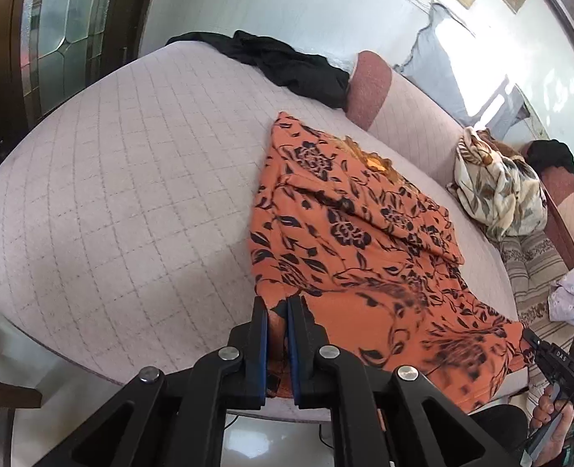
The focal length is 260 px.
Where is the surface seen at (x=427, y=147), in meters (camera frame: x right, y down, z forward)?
(0.465, -0.283, 0.713)

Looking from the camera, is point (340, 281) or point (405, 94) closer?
point (340, 281)

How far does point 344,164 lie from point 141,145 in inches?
12.60

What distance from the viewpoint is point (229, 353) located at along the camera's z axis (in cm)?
7.5

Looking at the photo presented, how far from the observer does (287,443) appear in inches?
21.48

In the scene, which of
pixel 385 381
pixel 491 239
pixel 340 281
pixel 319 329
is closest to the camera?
pixel 385 381

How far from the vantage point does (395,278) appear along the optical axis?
1.035 ft

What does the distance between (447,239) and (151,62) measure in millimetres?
748

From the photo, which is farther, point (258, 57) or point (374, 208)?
point (258, 57)

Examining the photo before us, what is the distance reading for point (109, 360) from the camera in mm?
152

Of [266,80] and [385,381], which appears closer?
[385,381]

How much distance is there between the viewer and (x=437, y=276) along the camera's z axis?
39.0 centimetres

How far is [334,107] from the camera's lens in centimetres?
61.9

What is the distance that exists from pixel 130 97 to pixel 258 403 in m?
0.445

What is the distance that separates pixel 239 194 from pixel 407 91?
0.693 m

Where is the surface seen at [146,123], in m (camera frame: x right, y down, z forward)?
(-0.197, -0.157, 0.295)

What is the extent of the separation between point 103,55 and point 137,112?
63.9 cm

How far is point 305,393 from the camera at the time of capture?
0.213 feet

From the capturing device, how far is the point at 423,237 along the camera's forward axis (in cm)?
40.3

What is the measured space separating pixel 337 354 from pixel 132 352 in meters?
0.177

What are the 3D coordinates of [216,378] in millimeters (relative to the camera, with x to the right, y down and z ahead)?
(-20, 42, 63)

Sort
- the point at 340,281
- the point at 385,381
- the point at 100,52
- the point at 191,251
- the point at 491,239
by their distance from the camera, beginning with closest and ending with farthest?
1. the point at 385,381
2. the point at 191,251
3. the point at 340,281
4. the point at 100,52
5. the point at 491,239

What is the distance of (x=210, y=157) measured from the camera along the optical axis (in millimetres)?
309
